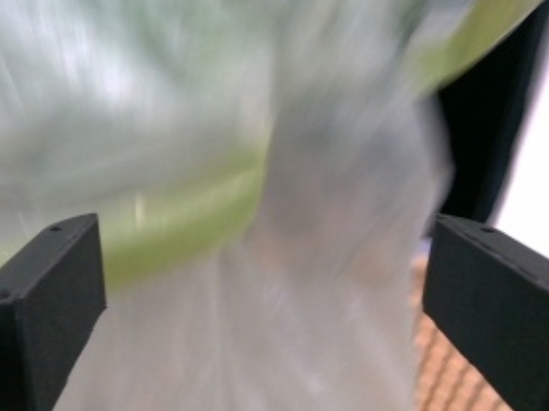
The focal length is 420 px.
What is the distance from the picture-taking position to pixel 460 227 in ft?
0.319

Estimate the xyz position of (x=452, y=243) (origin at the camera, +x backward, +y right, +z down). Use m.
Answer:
(-0.097, 0.039, 0.008)

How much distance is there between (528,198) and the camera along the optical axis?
70.31 inches

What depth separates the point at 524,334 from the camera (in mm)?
81

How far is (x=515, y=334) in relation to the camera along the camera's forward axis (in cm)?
8.2

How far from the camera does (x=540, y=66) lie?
1.621 meters

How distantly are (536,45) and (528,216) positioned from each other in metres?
0.677

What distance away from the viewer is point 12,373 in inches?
2.62

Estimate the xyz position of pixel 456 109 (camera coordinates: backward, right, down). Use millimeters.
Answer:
(-1462, 592, -315)

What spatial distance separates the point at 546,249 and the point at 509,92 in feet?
2.437

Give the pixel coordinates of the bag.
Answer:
(204,175)

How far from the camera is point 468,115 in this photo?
1448 millimetres

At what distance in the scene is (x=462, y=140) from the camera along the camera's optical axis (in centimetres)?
148.6
